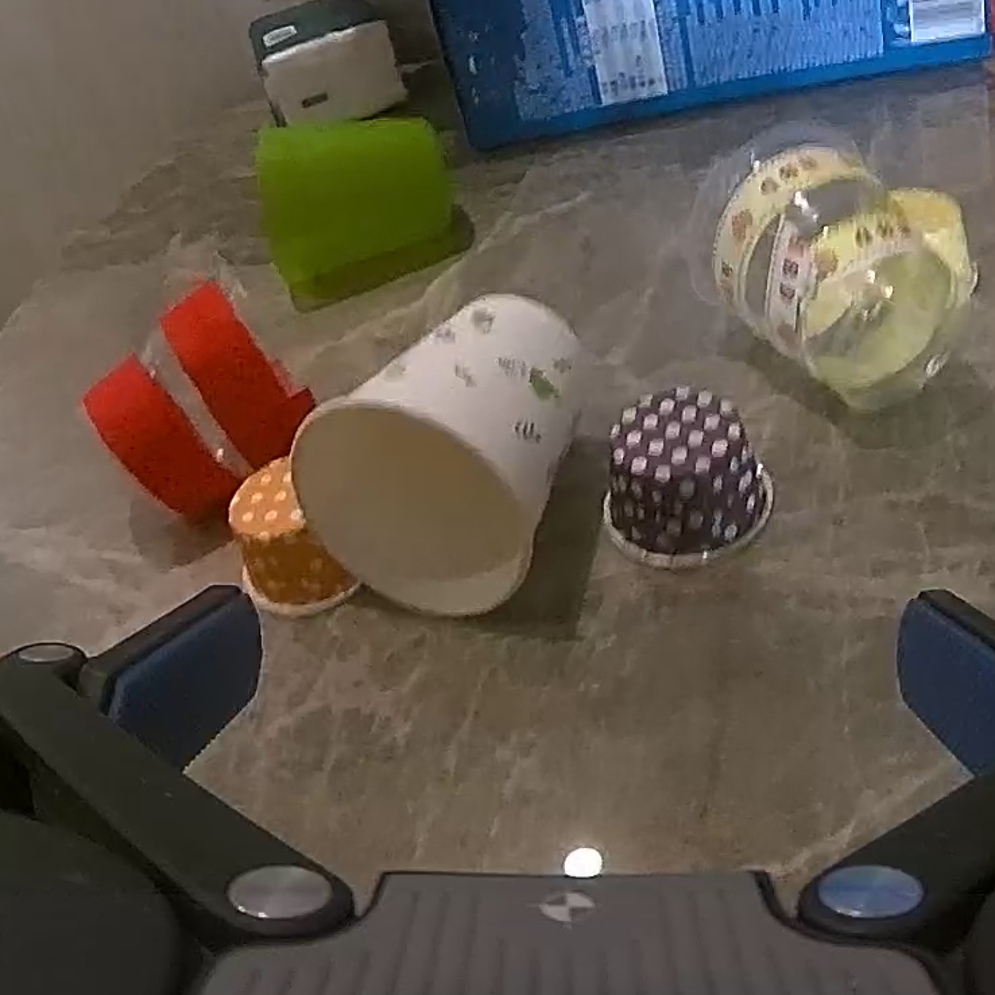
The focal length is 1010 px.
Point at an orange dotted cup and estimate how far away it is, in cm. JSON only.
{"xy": [287, 539], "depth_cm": 28.3}
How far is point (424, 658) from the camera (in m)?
0.270
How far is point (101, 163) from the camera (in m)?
0.770
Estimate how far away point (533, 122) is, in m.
0.546
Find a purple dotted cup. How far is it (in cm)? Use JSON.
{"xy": [685, 479], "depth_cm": 26.9}
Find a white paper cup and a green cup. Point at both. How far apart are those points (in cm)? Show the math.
White paper cup: at (446, 459), depth ≈ 25.1 cm
Green cup: at (355, 196), depth ≈ 44.1 cm
Difference across the image ≈ 12.0 cm
Depth difference = 44.1 − 25.1 = 19.0 cm
Total distance = √(difference across the image² + depth difference²) = √(12.0² + 19.0²) = 22.5 cm
